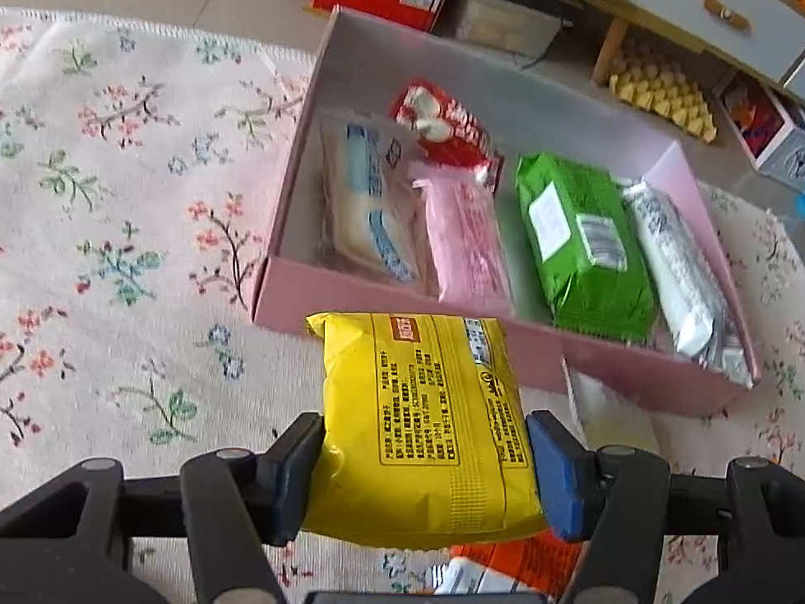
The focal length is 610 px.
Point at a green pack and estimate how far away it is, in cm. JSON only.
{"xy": [582, 239], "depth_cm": 28.6}
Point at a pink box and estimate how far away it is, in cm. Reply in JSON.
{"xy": [367, 56], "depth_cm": 34.8}
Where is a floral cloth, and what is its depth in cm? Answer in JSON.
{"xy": [20, 212], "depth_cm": 23.0}
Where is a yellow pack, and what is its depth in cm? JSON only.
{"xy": [427, 462], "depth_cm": 12.7}
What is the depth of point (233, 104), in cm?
31.4
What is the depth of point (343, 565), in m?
0.199
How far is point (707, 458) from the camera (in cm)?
29.3
